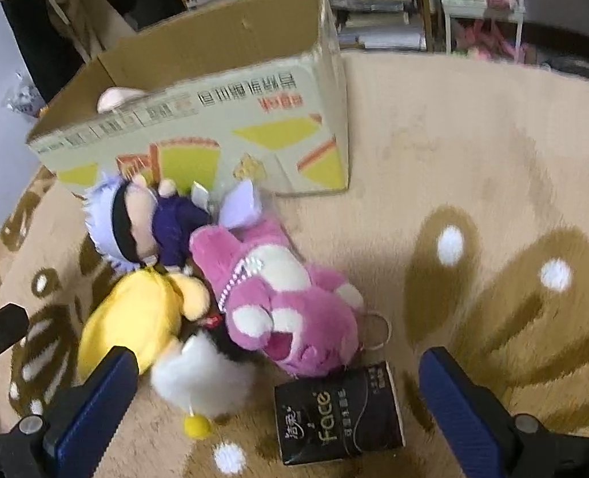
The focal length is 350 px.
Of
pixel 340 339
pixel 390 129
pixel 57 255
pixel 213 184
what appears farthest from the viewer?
pixel 57 255

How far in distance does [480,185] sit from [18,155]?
4.406ft

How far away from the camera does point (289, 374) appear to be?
200 millimetres

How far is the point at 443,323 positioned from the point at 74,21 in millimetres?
1141

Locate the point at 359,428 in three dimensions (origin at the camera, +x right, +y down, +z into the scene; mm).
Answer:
(33, 93, 154)

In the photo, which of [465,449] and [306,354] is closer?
[465,449]

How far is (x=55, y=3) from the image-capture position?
25.82 inches

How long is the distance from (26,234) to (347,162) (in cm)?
40.1

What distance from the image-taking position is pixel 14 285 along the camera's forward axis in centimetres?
31.0

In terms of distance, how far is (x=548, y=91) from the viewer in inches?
10.14

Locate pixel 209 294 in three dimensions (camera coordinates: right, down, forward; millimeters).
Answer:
(-53, 35, 215)

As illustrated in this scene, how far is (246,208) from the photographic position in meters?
0.216

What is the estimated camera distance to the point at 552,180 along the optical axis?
21.0 cm

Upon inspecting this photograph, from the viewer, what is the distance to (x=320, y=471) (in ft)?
0.545

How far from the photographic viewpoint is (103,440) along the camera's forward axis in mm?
74

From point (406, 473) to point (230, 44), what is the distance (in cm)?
35.6

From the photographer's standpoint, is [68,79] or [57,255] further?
[68,79]

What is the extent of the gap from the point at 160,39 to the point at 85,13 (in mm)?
821

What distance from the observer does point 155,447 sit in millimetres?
194

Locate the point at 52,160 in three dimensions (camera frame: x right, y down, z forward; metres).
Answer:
(-0.195, -0.066, 0.232)

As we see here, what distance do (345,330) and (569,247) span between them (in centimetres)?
16.4

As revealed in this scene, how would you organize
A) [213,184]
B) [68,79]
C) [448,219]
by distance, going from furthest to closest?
[68,79] → [213,184] → [448,219]
